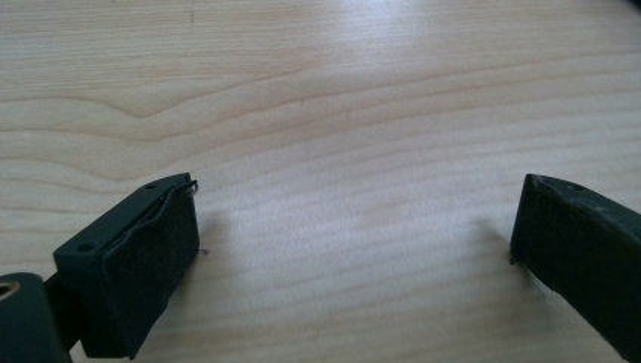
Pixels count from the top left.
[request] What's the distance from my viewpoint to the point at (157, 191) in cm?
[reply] Approximately 7.7 cm.
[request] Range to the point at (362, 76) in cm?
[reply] 12.4 cm or so.
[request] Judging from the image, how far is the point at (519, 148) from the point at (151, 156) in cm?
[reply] roughly 12.5 cm
